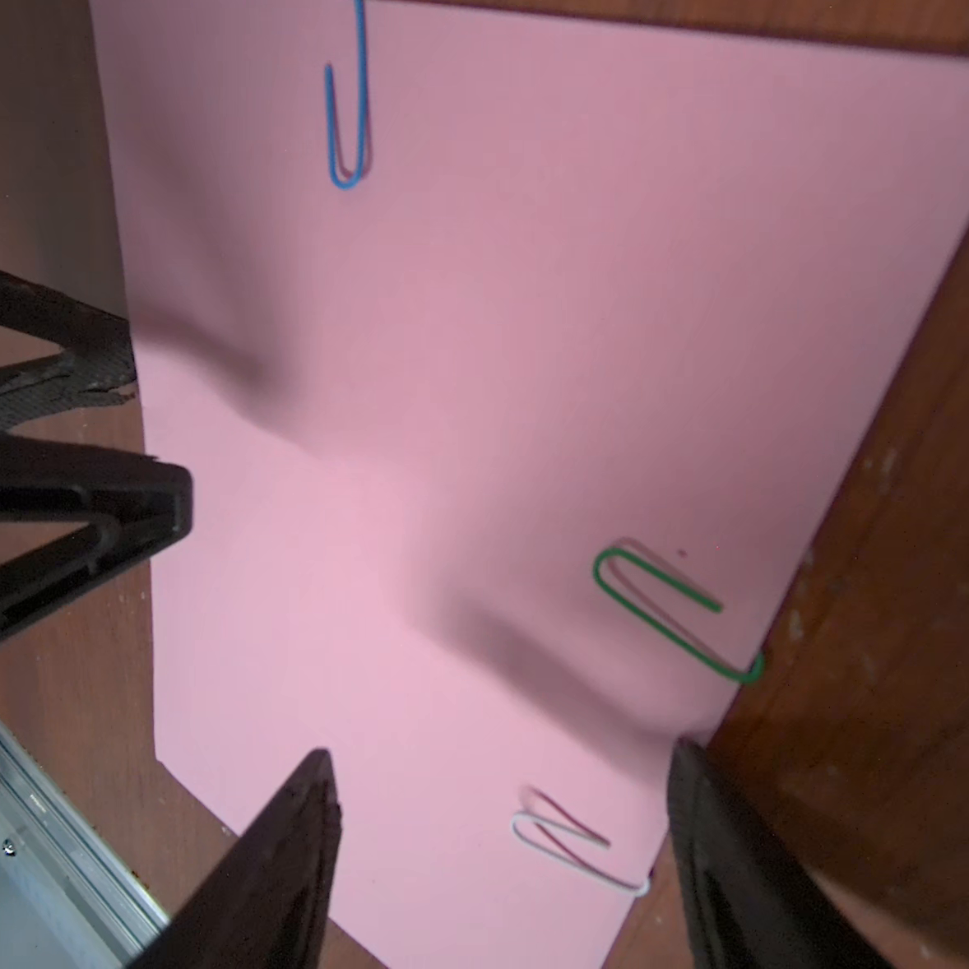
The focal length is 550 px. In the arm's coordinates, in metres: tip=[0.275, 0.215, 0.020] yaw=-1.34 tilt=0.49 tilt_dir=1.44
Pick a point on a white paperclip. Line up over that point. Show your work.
White paperclip: at (580, 846)
Where the gripper would land: (545, 724)
Gap right in the image ≈ 0.007 m
Gap up in the image ≈ -0.025 m
Image right, in the arm's axes = (cos(yaw), sin(yaw)) = (cos(-1.34), sin(-1.34)) = (0.229, -0.973)
Image up, in the arm's axes = (-sin(yaw), cos(yaw)) = (0.973, 0.229)
Move = gap right × image right + gap up × image up = 0.007 × (0.229, -0.973) + (-0.025) × (0.973, 0.229) = (-0.023, -0.013) m
Goal = tip + move = (0.275, 0.215) + (-0.023, -0.013) = (0.252, 0.202) m
Length of the move = √((-0.023)² + (-0.013)²) = 0.026 m
Lined up already (within 0.02 m)? 0.026 ≥ 0.02, so no
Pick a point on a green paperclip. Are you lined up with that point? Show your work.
Green paperclip: at (679, 615)
Where the gripper would land: (545, 724)
Gap right in the image ≈ 0.022 m
Gap up in the image ≈ 0.030 m
Image right, in the arm's axes = (cos(yaw), sin(yaw)) = (cos(-1.34), sin(-1.34)) = (0.229, -0.973)
Image up, in the arm's axes = (-sin(yaw), cos(yaw)) = (0.973, 0.229)
Move = gap right × image right + gap up × image up = 0.022 × (0.229, -0.973) + 0.030 × (0.973, 0.229) = (0.034, -0.015) m
Goal = tip + move = (0.275, 0.215) + (0.034, -0.015) = (0.309, 0.200) m
Length of the move = √(0.034² + (-0.015)²) = 0.037 m
Lined up (within 0.02 m)? 0.037 ≥ 0.02, so no
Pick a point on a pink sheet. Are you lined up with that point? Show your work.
Pink sheet: at (516, 367)
Where the gripper would land: (545, 724)
Gap right in the image ≈ -0.006 m
Gap up in the image ≈ 0.064 m
Image right, in the arm's axes = (cos(yaw), sin(yaw)) = (cos(-1.34), sin(-1.34)) = (0.229, -0.973)
Image up, in the arm's axes = (-sin(yaw), cos(yaw)) = (0.973, 0.229)
Move = gap right × image right + gap up × image up = -0.006 × (0.229, -0.973) + 0.064 × (0.973, 0.229) = (0.061, 0.020) m
Goal = tip + move = (0.275, 0.215) + (0.061, 0.020) = (0.336, 0.235) m
Length of the move = √(0.061² + 0.020²) = 0.064 m
Lined up (within 0.02 m)? 0.064 ≥ 0.02, so no
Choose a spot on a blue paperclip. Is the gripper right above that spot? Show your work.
Blue paperclip: at (350, 94)
Where the gripper would land: (545, 724)
Gap right in the image ≈ -0.037 m
Gap up in the image ≈ 0.104 m
Image right, in the arm's axes = (cos(yaw), sin(yaw)) = (cos(-1.34), sin(-1.34)) = (0.229, -0.973)
Image up, in the arm's axes = (-sin(yaw), cos(yaw)) = (0.973, 0.229)
Move = gap right × image right + gap up × image up = -0.037 × (0.229, -0.973) + 0.104 × (0.973, 0.229) = (0.093, 0.060) m
Goal = tip + move = (0.275, 0.215) + (0.093, 0.060) = (0.368, 0.275) m
Length of the move = √(0.093² + 0.060²) = 0.111 m
Lined up (within 0.02 m)? 0.111 ≥ 0.02, so no
